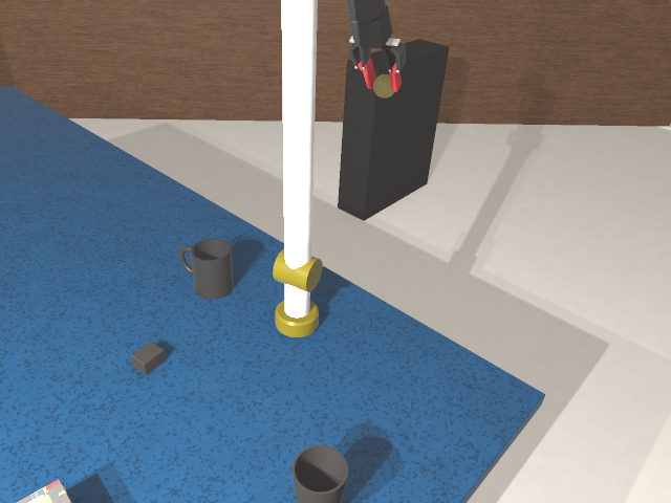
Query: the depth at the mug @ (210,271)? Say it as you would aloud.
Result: forty-one inches
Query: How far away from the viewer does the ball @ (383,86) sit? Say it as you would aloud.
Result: forty-two inches
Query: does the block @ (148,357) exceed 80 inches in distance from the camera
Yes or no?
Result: no
